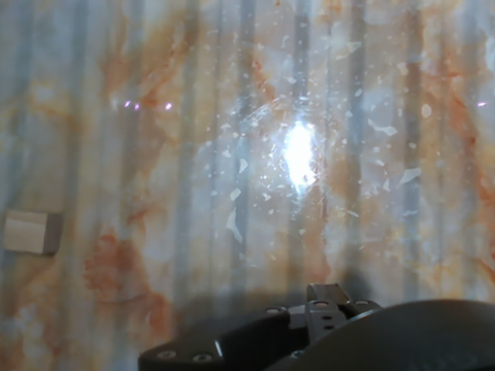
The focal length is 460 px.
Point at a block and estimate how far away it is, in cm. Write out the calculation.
Position in the image: (32, 228)
Opposite edges: (31, 252), (34, 212)
Apparent size = √((34 - 31)² + (252 - 212)²) = 40 px
Real size ≈ 2.9 cm
Depth = focal length · real size / apparent size = 460 · 2.9 / 40 = 33.4 cm
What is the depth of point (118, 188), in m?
0.373
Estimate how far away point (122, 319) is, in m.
0.367
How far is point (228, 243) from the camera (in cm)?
37.0
